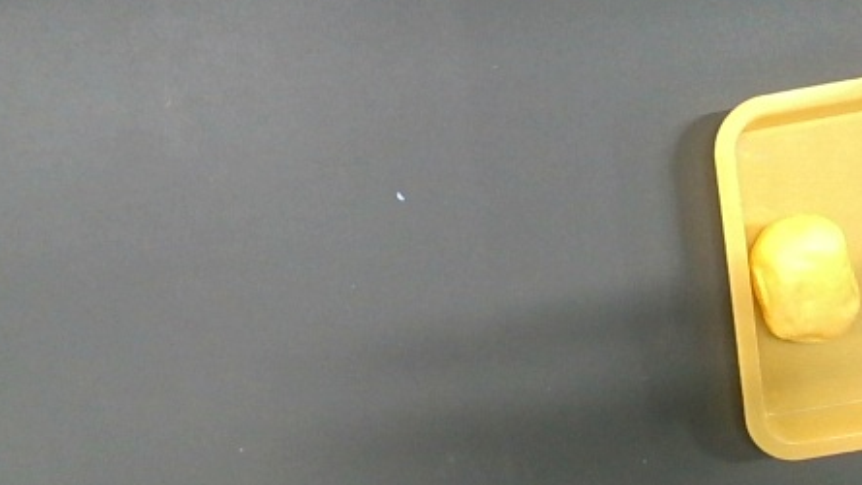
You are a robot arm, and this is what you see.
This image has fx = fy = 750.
What is the maximum extent of the potato at 804,278?
Answer:
The longest measurement of the potato at 804,278 is around 8.7 cm.
